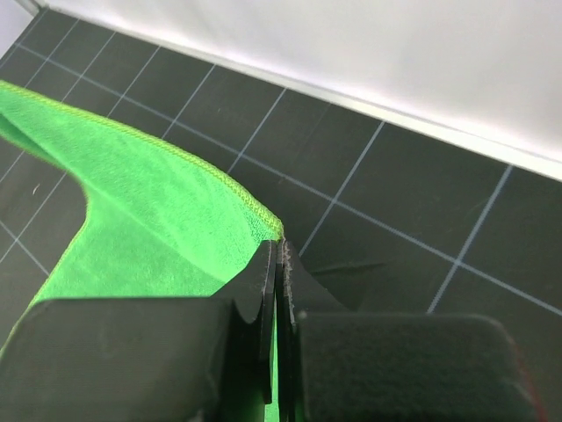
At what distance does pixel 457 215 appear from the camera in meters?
0.253

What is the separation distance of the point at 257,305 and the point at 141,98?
411mm

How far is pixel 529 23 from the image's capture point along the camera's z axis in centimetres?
18.3

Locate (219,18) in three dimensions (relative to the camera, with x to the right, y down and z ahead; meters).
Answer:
(-0.063, -0.194, 0.345)

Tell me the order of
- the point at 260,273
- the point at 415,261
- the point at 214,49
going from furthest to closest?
1. the point at 214,49
2. the point at 415,261
3. the point at 260,273

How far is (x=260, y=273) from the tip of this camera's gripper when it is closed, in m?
0.046

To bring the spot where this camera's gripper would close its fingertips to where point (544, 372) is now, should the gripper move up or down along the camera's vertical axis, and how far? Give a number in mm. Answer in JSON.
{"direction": "down", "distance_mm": 80}

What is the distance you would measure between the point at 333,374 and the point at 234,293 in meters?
0.060

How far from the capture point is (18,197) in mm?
436

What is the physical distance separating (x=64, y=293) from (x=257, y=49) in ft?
1.052

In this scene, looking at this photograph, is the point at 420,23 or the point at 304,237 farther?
the point at 304,237

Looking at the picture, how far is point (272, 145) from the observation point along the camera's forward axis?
13.01 inches

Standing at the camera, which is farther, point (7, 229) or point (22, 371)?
point (7, 229)

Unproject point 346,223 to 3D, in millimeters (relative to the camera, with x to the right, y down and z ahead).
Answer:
(52, 11, 280)

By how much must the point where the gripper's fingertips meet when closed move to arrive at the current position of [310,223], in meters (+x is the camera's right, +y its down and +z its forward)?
(0.026, -0.007, 0.141)

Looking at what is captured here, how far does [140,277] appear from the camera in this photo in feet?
1.071

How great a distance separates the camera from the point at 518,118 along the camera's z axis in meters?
0.240

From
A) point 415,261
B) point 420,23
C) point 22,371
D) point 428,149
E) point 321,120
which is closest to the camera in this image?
point 22,371

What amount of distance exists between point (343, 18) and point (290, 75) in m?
0.107

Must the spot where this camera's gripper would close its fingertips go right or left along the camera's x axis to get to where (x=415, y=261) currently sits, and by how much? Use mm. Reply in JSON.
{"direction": "right", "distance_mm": 101}

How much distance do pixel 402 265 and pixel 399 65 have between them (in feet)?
0.499

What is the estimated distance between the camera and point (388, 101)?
0.988ft

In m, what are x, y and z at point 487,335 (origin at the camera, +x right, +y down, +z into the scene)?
(0.020, 0.012, 0.033)

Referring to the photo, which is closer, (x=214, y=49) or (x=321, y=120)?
(x=321, y=120)

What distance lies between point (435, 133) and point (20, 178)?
0.499m

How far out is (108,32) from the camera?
0.500 metres

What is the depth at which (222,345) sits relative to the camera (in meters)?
0.035
